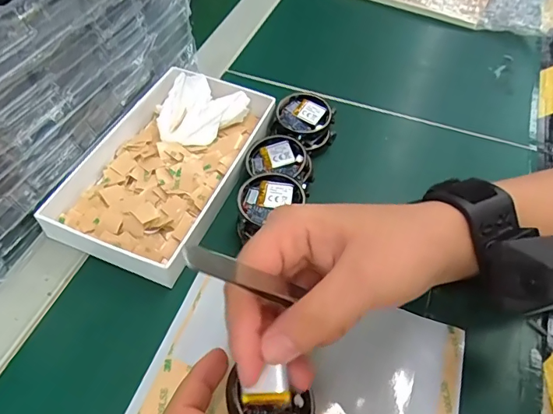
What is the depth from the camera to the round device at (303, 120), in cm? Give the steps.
Edge pixels: (277, 104), (335, 137)
Actual span parallel to the image plane ≈ 5.5 cm
Span in the image = √((335 − 277)² + (137 − 104)²) = 67 px
Focal length ≈ 450 px
Distance = focal length × actual span ÷ span in the image = 450 × 5.5 ÷ 67 = 36.9 cm
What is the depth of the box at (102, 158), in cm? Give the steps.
Edge pixels: (216, 78), (102, 260)
Actual span parallel to the image plane ≈ 16.1 cm
Span in the image = √((216 − 102)² + (260 − 78)²) = 215 px
Distance = focal length × actual span ÷ span in the image = 450 × 16.1 ÷ 215 = 33.7 cm
